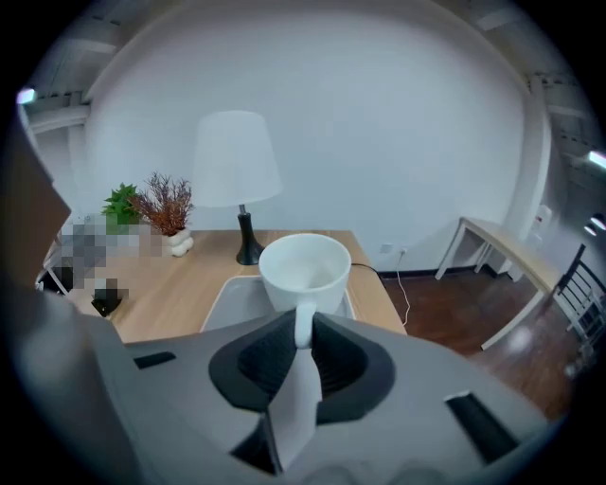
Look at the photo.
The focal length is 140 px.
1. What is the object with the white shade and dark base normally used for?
It is a lamp, normally used to give light.
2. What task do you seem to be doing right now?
I seem to be picking up or putting down a white cup over a tray on the table.
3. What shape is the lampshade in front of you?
The lampshade is a tapered cylinder, narrower at the top than at the bottom.
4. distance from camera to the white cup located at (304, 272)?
Approx. 14.4 centimetres
